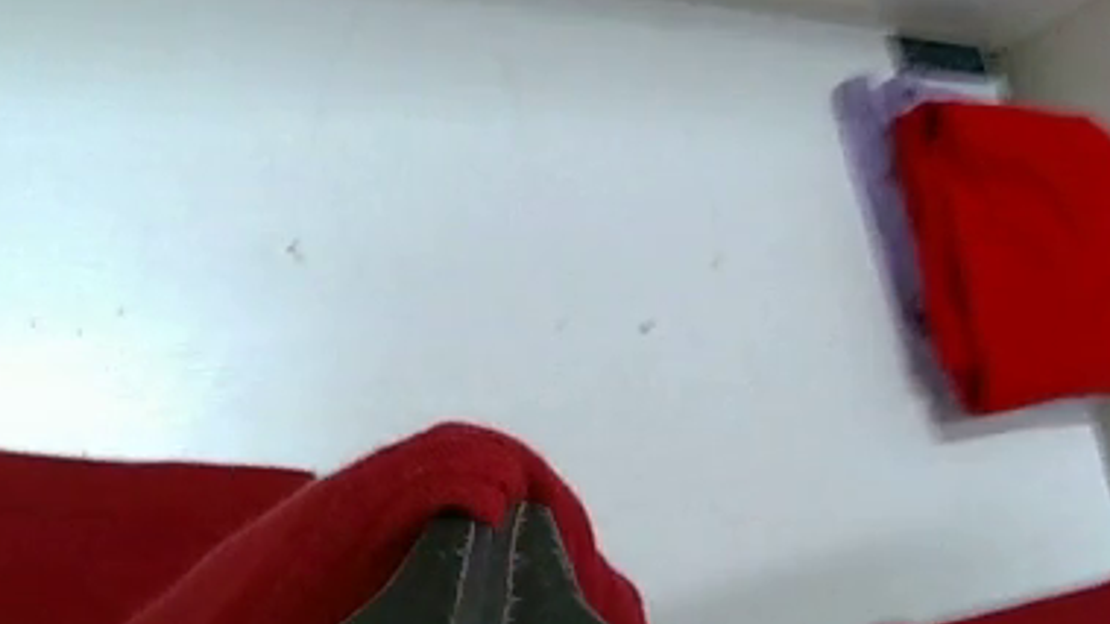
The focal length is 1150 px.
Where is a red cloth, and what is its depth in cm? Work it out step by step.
Location: (1052, 297)
Endpoints: (1015, 107), (1071, 398)
Apparent size = sqrt((1071 - 1015)^2 + (398 - 107)^2) = 296 px
Real size ≈ 20.2 cm
Distance from the camera = focal length * real size / apparent size = 1150 * 20.2 / 296 = 78.5 cm
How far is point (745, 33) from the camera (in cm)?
76.0
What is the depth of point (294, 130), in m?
0.578
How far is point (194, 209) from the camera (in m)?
0.542
